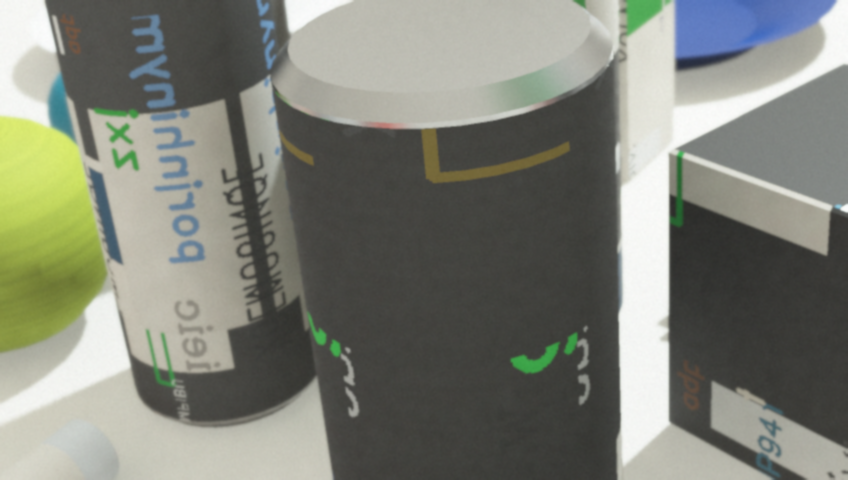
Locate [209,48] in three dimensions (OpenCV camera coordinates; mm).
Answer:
(-49, -44, 305)

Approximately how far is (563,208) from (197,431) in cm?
15.2

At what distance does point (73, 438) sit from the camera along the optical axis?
328 mm

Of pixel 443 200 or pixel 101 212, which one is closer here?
pixel 443 200

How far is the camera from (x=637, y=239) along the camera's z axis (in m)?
0.425

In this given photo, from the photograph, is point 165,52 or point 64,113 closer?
point 165,52

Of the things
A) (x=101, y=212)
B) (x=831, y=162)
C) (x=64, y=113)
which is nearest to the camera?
(x=831, y=162)

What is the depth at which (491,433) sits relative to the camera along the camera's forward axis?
262 millimetres

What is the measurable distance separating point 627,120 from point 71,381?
0.649 ft

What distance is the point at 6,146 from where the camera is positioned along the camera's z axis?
1.222 feet

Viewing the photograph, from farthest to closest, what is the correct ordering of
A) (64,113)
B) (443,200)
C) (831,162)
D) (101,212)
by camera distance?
1. (64,113)
2. (101,212)
3. (831,162)
4. (443,200)

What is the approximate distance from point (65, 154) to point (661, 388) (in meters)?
0.180

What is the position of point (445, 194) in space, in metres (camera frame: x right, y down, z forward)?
(0.004, -0.008, 0.236)

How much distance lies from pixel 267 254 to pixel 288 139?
0.089 meters

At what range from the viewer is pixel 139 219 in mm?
324

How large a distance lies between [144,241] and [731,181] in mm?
140

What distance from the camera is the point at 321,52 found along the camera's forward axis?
252 mm

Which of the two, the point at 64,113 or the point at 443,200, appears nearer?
the point at 443,200

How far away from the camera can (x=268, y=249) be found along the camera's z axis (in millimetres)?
336

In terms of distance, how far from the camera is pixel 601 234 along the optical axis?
0.258 metres

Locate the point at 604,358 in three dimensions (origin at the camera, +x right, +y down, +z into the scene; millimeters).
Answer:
(37, 24, 272)

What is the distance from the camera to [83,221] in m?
0.378

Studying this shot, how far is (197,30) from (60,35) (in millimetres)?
34
